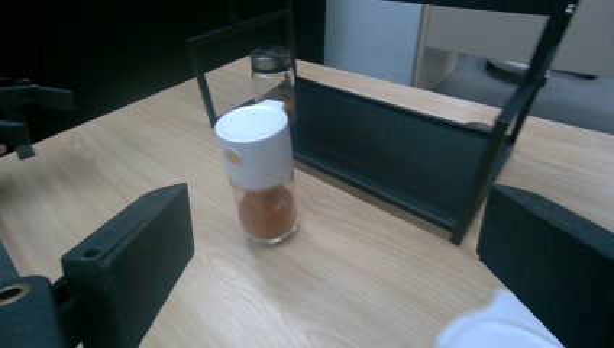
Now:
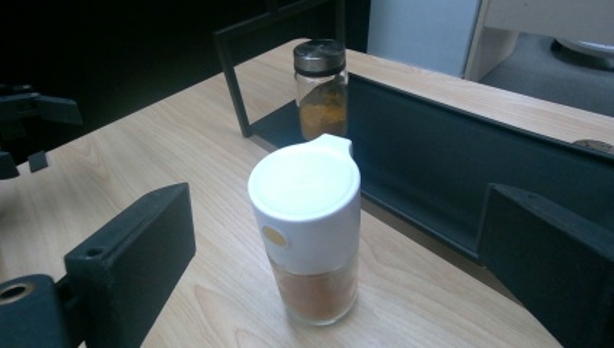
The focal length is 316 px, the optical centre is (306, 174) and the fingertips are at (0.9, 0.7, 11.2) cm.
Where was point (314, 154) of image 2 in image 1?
[259, 110]
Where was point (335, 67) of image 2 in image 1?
[282, 65]
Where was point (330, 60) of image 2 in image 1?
[279, 60]
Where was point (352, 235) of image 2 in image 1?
[289, 158]
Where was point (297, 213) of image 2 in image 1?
[248, 137]
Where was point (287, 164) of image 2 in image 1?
[240, 116]
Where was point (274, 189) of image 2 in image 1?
[232, 127]
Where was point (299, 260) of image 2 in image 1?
[250, 176]
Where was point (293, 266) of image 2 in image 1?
[246, 182]
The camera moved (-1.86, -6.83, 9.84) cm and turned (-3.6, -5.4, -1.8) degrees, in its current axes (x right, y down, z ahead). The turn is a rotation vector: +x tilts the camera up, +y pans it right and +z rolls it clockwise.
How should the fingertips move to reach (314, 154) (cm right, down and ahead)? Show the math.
Match in image 1: (259, 110)
Lens distortion: small
Corrected for the turn = (259, 110) rotated by (3.6, 5.4, 1.8) degrees = (291, 89)
Shift in y = 89 - 154 = -65 px
Pixels from centre = 89 - 174 = -85 px
Depth = (focal length * move down - pixels from centre * move ahead) / shift = (316 * (-6.83) - (-85) * 9.84) / (-65) = (-2158.28 - (-836.4)) / (-65) = -1321.88 / (-65) = 20.3 cm
Right of the camera = (x - centre x) * depth / focal length = (314 - 306) * 20.3 / 316 = 0.5 cm
Down from the camera = (y - centre y) * depth / focal length = (154 - 174) * 20.3 / 316 = -1.3 cm
Offset = (right, down, depth) - fingertips = (0.5, -1.3, 20.3) - (0.9, 0.7, 11.2) = (-0.4, -2.0, 9.1) cm
Would closing now pinch that exact spot? no
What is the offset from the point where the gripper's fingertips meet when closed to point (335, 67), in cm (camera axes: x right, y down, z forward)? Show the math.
Match in image 1: (282, 65)
Lens distortion: small
Corrected for the turn = (282, 65) rotated by (3.6, 5.4, 1.8) degrees = (315, 42)
Shift in y = 42 - 67 = -25 px
Pixels from centre = 42 - 174 = -132 px
Depth = (focal length * move down - pixels from centre * move ahead) / shift = (316 * (-6.83) - (-132) * 9.84) / (-25) = (-2158.28 - (-1298.88)) / (-25) = -859.4 / (-25) = 34.4 cm
Right of the camera = (x - centre x) * depth / focal length = (335 - 306) * 34.4 / 316 = 3.2 cm
Down from the camera = (y - centre y) * depth / focal length = (67 - 174) * 34.4 / 316 = -11.6 cm
Offset = (right, down, depth) - fingertips = (3.2, -11.6, 34.4) - (0.9, 0.7, 11.2) = (2.3, -12.3, 23.2) cm
Would closing now pinch that exact spot? no
